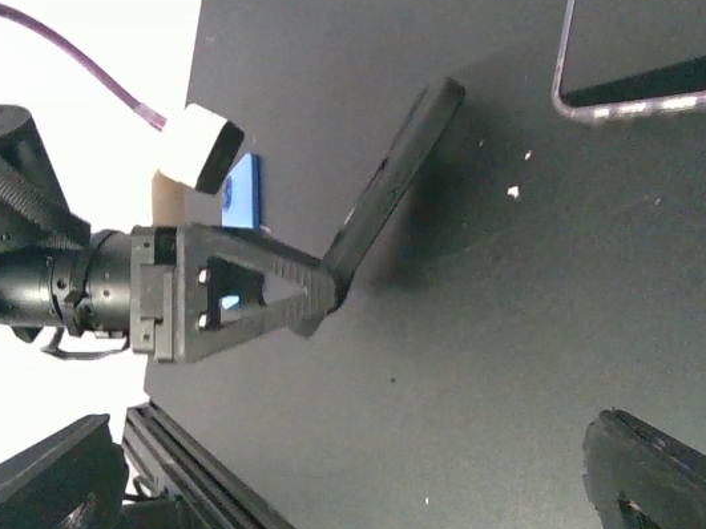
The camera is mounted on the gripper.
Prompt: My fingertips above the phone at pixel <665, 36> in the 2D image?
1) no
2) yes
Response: 1

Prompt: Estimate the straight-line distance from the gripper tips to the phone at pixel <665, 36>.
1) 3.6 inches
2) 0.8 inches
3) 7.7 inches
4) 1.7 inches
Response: 3

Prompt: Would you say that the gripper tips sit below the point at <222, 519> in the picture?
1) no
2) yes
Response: 1

